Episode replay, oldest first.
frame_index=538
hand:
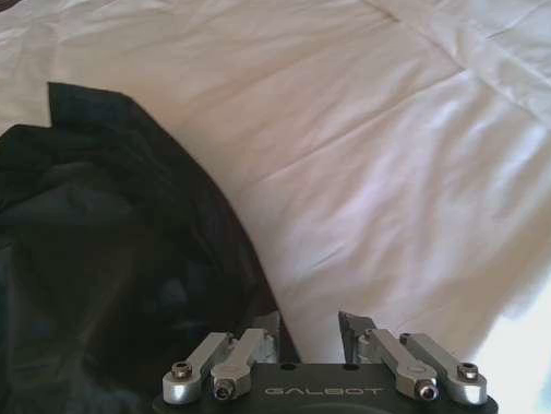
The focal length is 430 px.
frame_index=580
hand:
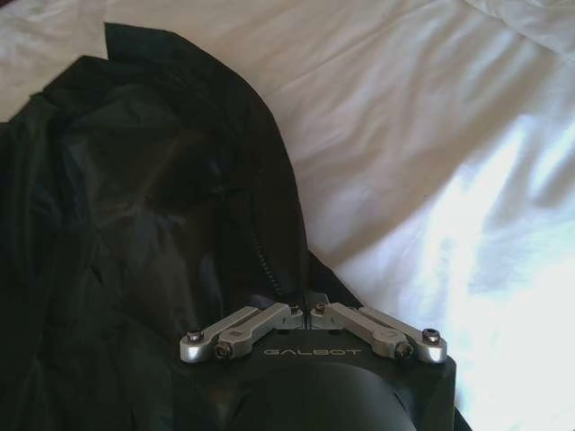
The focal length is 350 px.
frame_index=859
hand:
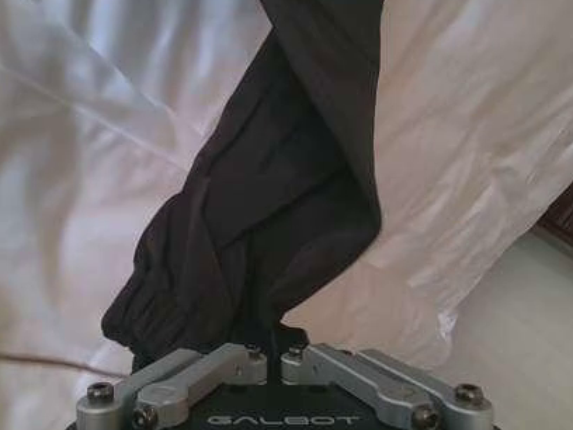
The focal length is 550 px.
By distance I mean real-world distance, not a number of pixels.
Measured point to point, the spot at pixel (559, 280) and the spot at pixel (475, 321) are 52.6 centimetres apart.
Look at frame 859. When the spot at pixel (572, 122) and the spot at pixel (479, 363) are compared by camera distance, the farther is the spot at pixel (479, 363).
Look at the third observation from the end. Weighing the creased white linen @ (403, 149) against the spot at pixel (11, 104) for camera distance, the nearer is the creased white linen @ (403, 149).
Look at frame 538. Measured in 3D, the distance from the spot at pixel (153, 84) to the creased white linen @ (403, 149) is 42.5 centimetres.
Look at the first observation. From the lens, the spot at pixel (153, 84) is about 66.3 centimetres away.
